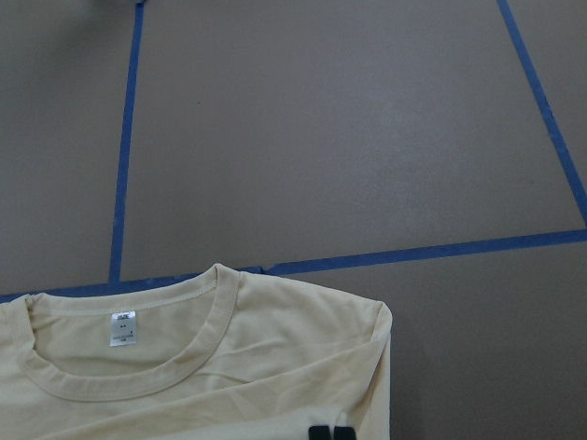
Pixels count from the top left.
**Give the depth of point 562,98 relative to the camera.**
40 cm

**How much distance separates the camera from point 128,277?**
37 cm

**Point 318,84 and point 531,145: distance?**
20 cm

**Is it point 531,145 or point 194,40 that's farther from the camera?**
point 194,40

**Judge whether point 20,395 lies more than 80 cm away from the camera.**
nope

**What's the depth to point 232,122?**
42 cm

